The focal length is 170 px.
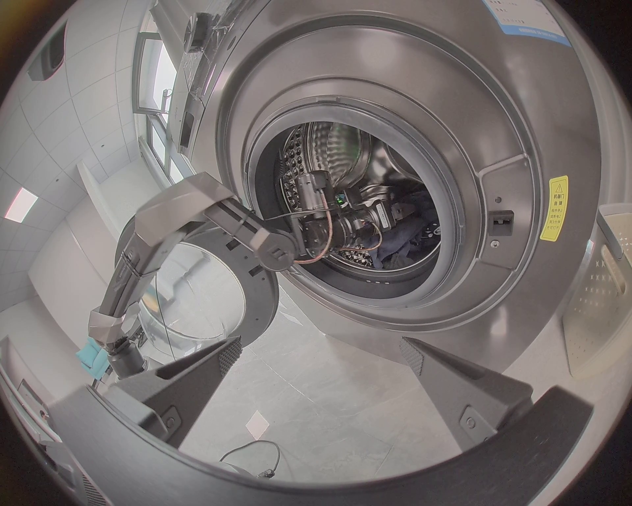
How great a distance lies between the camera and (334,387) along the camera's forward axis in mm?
452

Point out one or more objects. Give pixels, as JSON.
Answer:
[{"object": "basket", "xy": [596, 297]}]

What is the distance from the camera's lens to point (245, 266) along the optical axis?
351mm

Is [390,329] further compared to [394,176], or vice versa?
[394,176]

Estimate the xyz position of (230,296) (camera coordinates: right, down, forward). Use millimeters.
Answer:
(-208, 107, 381)

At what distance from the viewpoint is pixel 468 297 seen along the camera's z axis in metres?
0.158

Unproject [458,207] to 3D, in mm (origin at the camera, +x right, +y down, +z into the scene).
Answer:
(116, -37, 113)

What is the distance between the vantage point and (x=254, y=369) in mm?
640

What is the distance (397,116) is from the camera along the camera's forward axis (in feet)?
0.320

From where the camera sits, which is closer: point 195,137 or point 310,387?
point 195,137

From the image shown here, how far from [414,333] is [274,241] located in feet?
0.939

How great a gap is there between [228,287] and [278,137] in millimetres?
333

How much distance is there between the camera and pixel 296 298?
0.503 m

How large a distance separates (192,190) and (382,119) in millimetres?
229

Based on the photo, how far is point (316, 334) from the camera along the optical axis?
2.175 feet

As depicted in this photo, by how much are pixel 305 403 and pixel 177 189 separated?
64.9cm

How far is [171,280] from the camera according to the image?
12.96 inches

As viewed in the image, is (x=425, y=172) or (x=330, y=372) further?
(x=330, y=372)
